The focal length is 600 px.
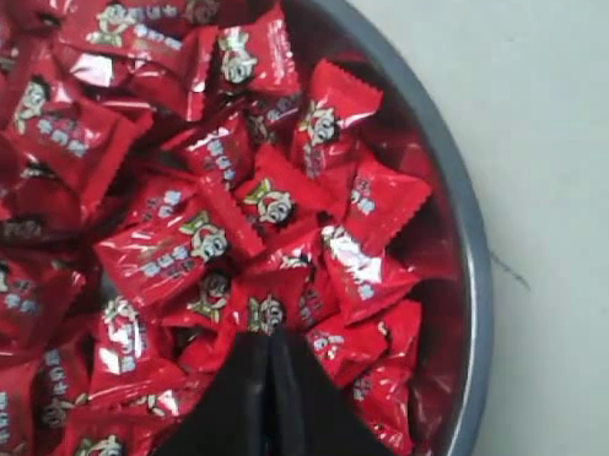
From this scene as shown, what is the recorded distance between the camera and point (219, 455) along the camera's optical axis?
0.07m

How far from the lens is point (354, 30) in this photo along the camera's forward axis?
175 mm

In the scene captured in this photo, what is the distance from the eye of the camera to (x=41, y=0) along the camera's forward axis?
17.7 centimetres

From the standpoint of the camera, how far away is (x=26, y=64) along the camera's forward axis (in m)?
0.17

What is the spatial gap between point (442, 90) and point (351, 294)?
0.08 meters

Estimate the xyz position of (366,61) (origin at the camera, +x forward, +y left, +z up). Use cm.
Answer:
(17.9, -1.8, 4.9)

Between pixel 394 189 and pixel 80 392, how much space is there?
0.377 ft

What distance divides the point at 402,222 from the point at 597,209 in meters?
0.09

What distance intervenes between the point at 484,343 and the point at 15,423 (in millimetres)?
135

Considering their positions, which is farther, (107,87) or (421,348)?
(421,348)

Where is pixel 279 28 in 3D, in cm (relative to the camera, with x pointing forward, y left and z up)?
(17.7, 0.7, 5.9)

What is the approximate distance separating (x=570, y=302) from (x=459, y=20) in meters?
0.11

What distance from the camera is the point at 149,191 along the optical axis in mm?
183

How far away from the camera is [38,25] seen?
0.565 feet

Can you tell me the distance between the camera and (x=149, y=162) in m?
0.18

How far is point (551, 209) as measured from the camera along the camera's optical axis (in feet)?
0.74

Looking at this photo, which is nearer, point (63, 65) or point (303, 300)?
point (63, 65)

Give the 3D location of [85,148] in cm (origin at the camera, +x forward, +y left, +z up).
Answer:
(16.6, 6.1, 2.2)

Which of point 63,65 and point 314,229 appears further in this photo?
point 314,229

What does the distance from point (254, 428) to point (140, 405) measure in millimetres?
114

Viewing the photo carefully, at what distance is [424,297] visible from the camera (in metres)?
0.20
